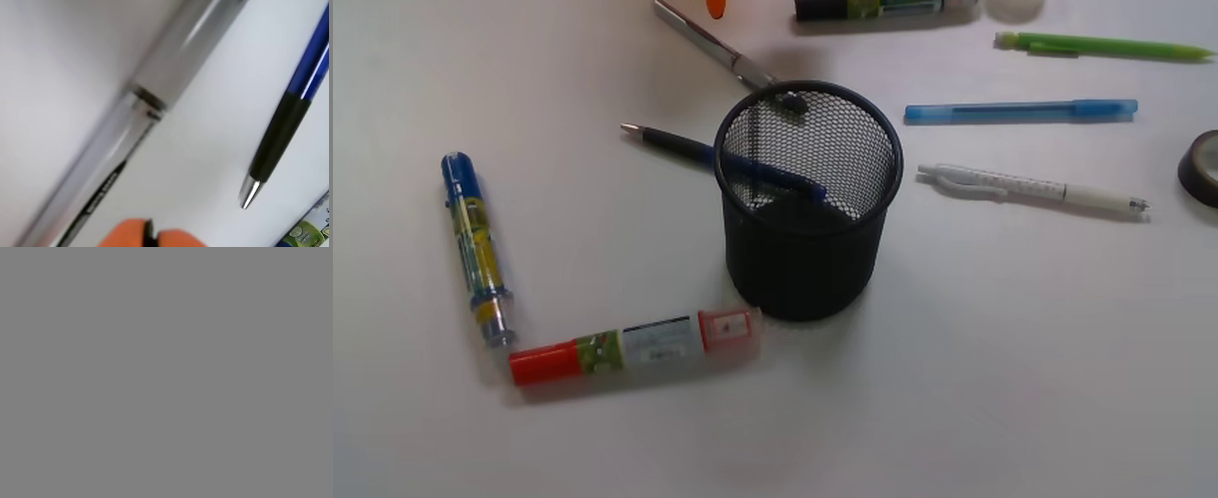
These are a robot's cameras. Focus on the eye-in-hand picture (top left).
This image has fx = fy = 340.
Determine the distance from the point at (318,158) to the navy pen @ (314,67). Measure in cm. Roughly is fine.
10cm
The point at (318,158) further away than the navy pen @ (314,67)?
Yes
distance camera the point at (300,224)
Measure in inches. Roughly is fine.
9in
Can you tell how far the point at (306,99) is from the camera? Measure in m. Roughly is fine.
0.13m
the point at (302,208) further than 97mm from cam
Yes
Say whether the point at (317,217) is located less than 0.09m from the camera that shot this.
No
